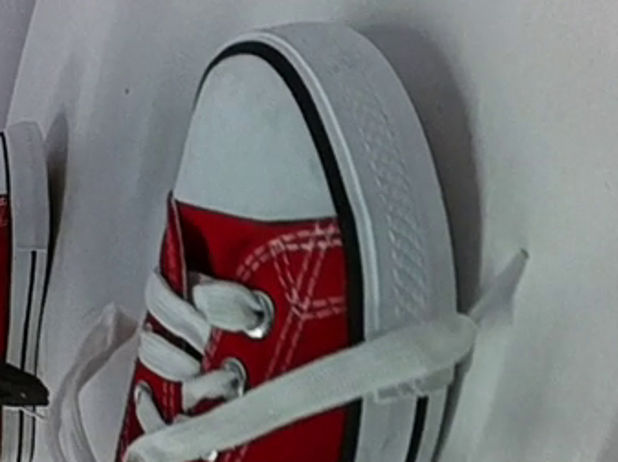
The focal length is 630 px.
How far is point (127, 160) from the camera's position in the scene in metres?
0.32

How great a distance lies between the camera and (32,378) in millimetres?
224

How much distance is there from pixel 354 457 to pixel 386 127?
0.232 ft

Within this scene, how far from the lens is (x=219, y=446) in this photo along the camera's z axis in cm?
13.3

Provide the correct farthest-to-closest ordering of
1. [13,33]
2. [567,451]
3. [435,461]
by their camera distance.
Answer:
[13,33] > [435,461] > [567,451]

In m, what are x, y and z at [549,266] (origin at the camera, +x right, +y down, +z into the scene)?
(0.051, 0.007, 0.128)

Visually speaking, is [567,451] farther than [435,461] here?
No

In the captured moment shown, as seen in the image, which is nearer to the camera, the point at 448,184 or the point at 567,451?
the point at 567,451

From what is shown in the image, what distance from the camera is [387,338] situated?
0.415 ft

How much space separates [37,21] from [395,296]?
0.58 meters

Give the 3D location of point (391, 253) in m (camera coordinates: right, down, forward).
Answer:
(0.017, 0.005, 0.127)

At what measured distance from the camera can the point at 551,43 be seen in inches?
5.28

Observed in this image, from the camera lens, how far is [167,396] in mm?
159

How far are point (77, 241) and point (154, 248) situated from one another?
4.50 inches

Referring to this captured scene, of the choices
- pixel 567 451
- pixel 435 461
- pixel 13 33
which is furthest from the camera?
pixel 13 33

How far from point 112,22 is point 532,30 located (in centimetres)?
30.3

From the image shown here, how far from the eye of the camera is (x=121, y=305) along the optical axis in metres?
0.30

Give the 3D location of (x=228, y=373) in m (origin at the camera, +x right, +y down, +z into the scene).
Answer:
(-0.018, 0.031, 0.137)

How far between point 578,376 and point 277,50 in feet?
0.32

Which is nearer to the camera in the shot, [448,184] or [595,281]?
[595,281]

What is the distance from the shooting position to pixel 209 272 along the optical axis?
161 mm

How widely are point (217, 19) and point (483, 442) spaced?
203mm

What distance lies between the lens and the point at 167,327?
6.27 inches
